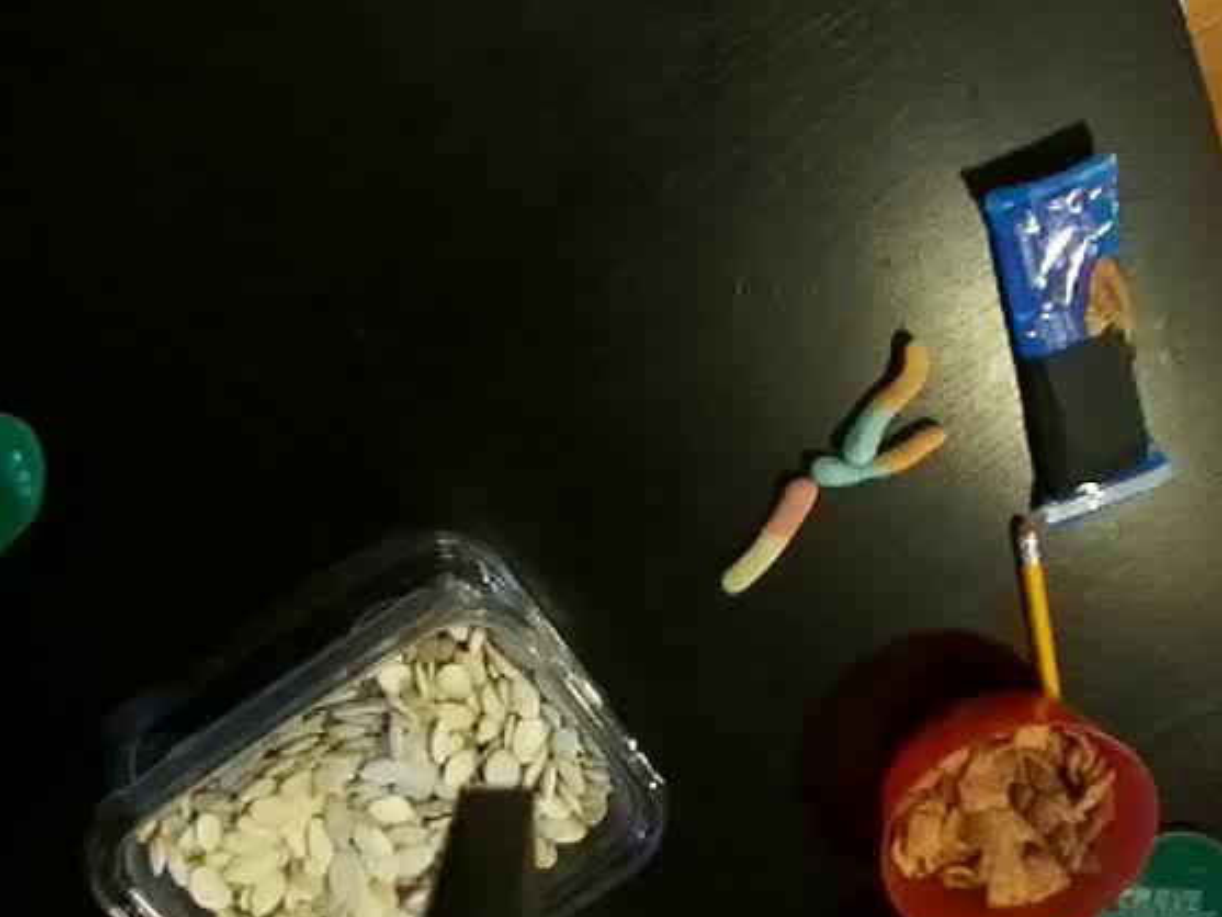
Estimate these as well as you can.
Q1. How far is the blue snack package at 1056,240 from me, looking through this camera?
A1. Roughly 582mm

